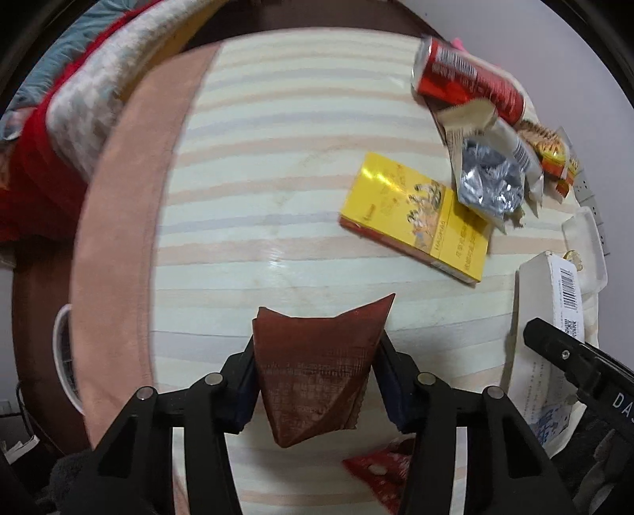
Estimate the distance that separates the surface at <214, 331> and the surface at <195, 273>. Measure in inches. Just the number.
1.6
What distance separates the surface at <487, 419> from the camera, in inches? Just the number.
2.0
Give me the range from the camera to the surface at <145, 395>. Measure in inches. Just the number.
2.3
Find the depth of the surface at <507, 365>. Measure in inches. Just the number.
5.0
